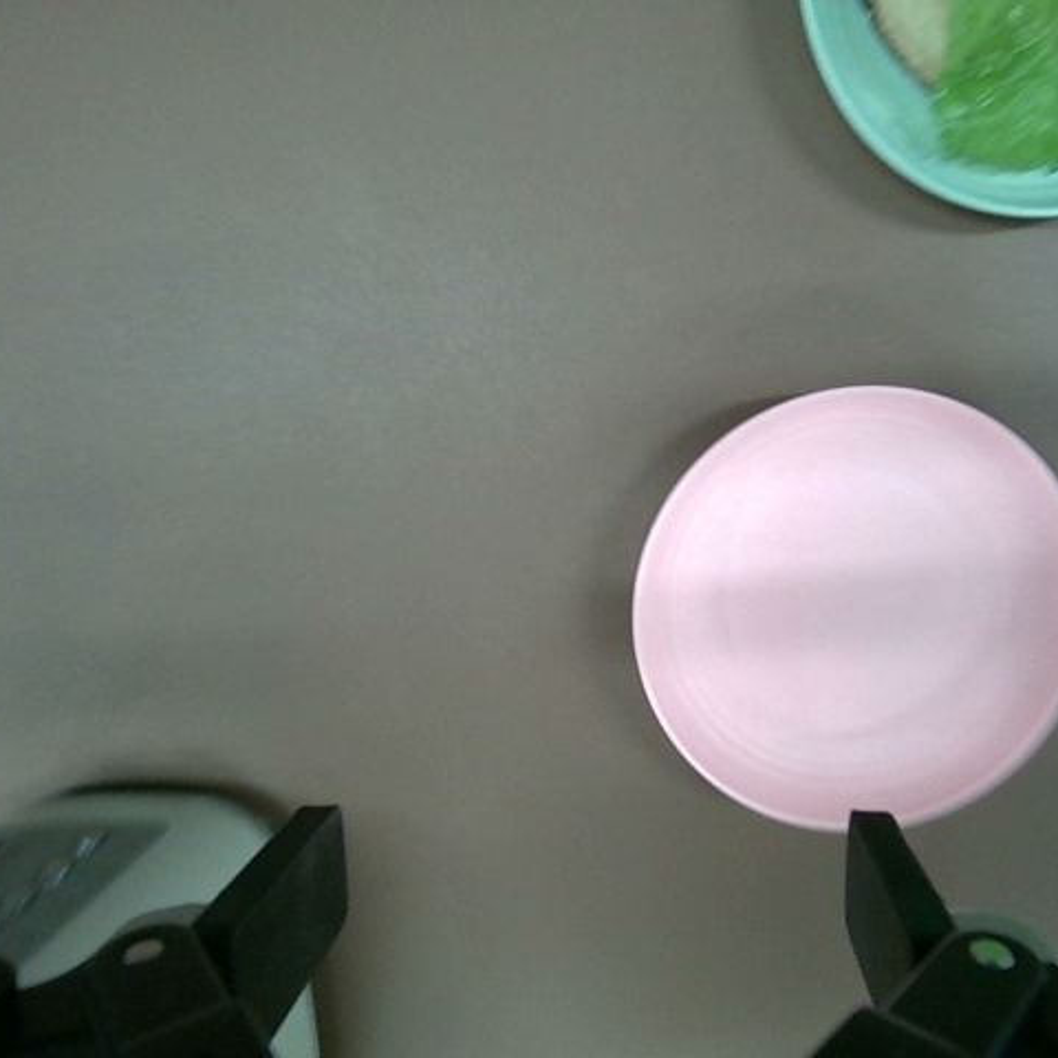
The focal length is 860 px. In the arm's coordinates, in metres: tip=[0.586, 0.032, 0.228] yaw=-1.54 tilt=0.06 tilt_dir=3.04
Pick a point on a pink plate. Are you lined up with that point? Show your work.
Pink plate: pixel (865, 600)
Going straight down, the gripper lands at: (628, 608)
Error right in the picture ≈ 0.108 m
Error up in the picture ≈ -0.003 m
Picture right, in the arm's axes = (cos(yaw), sin(yaw)) = (cos(-1.54), sin(-1.54)) = (0.031, -1.000)
Picture up, in the arm's axes = (-sin(yaw), cos(yaw)) = (1.000, 0.031)
Move = error right × picture right + error up × picture up = 0.108 × (0.031, -1.000) + (-0.003) × (1.000, 0.031) = (0.000, -0.108) m
New position = tip + move = (0.586, 0.032) + (0.000, -0.108) = (0.586, -0.076) m
Distance to move = √(0.000² + (-0.108)²) = 0.108 m
Lined up (within 0.02 m)? 0.108 ≥ 0.02, so no
